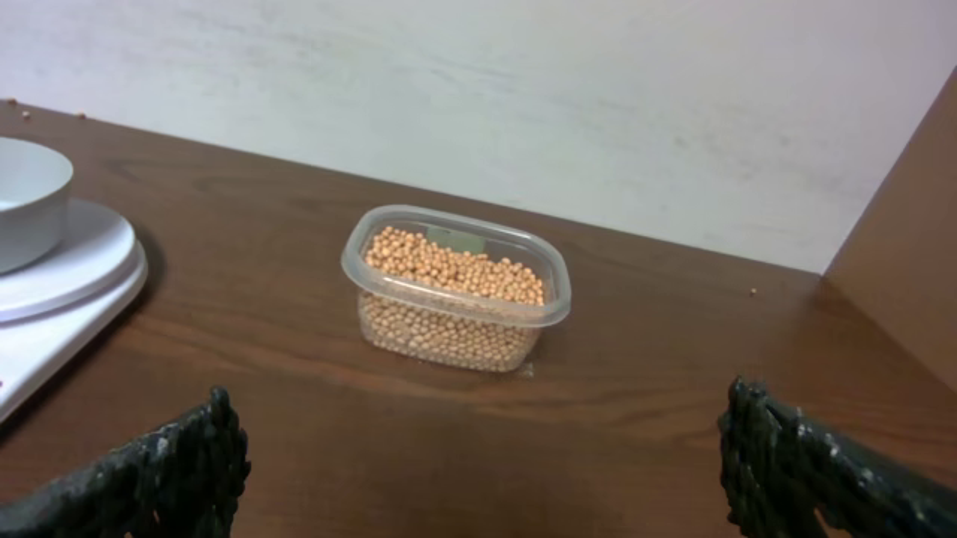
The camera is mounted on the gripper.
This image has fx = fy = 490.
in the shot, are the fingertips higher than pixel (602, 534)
Yes.
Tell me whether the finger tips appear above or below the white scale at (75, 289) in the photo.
Below.
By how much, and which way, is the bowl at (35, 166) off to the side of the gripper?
Left: 0.274 m.
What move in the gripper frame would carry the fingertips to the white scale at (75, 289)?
Left: 0.233 m, down: 0.057 m and forward: 0.175 m.
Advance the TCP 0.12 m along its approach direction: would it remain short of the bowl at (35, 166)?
Yes.
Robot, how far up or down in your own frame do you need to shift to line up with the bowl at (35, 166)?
Up: 0.004 m.
